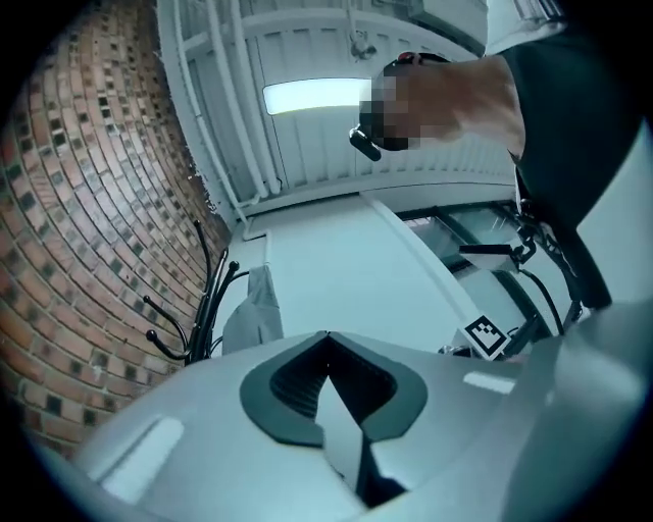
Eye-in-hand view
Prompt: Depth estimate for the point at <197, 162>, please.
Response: approx. 78.3 cm

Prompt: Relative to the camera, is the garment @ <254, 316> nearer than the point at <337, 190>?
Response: yes

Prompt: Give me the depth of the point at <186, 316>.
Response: approx. 56.7 cm

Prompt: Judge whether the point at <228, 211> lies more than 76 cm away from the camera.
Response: yes

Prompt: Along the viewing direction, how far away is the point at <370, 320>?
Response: approx. 64.0 cm

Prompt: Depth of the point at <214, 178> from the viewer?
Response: approx. 99.8 cm

